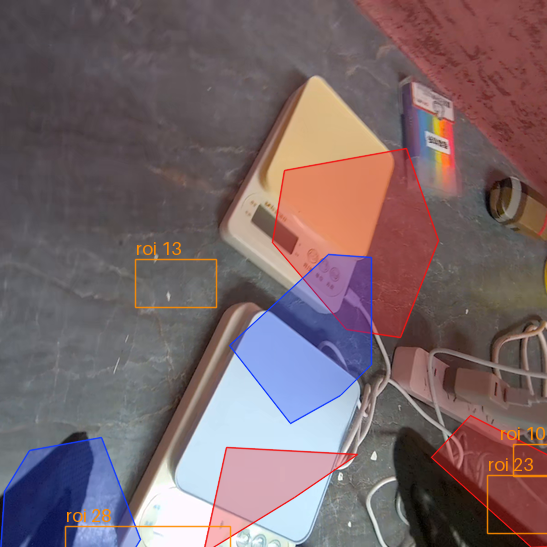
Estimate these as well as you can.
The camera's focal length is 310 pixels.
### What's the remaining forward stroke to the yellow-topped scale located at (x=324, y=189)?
216 mm

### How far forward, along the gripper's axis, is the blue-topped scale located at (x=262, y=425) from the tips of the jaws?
91 mm

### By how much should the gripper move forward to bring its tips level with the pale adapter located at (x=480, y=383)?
168 mm

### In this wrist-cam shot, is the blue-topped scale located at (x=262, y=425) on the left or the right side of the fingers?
Right

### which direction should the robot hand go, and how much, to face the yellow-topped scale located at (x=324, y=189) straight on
75 mm right and 24 mm up

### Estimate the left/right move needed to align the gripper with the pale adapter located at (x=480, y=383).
243 mm right

